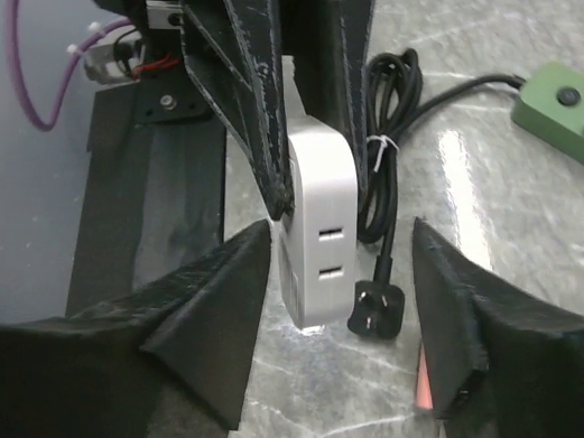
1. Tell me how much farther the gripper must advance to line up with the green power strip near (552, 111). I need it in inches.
~6.2 inches
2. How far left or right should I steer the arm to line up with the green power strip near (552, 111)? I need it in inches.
right by 5.7 inches
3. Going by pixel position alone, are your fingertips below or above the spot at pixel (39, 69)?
below
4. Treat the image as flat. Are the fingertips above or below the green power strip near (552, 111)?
below
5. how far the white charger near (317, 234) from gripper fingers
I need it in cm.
~2.4 centimeters
